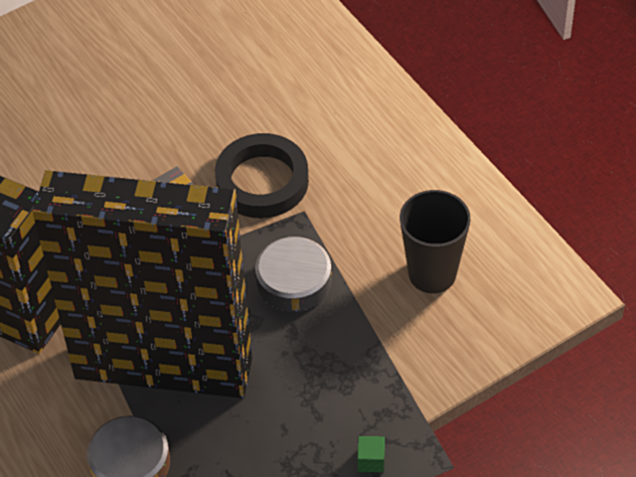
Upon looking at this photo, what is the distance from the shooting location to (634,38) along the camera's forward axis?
324.2 cm

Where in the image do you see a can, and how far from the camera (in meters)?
(293, 274), 1.997 meters

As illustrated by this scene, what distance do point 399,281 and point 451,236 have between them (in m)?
0.080

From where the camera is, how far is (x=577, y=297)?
2012 millimetres

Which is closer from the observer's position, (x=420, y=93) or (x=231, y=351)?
(x=231, y=351)

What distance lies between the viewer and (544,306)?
6.580ft

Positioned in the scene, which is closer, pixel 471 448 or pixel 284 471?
pixel 284 471

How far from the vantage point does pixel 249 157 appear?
2141mm

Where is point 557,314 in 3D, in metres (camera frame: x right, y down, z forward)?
(0.269, 0.085, 1.999)

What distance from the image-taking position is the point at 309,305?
2001 millimetres

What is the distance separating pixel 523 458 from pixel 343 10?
82.0 cm

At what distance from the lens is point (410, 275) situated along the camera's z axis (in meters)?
2.014

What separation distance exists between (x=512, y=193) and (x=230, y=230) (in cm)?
49.5

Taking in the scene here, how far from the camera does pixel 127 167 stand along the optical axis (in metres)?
2.140

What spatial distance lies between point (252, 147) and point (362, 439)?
1.396 ft

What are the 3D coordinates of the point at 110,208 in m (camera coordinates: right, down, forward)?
(-0.200, -0.029, 1.718)

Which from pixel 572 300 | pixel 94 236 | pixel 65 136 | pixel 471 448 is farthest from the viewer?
pixel 471 448

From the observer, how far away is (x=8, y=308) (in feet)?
6.341

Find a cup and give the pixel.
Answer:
(433,227)
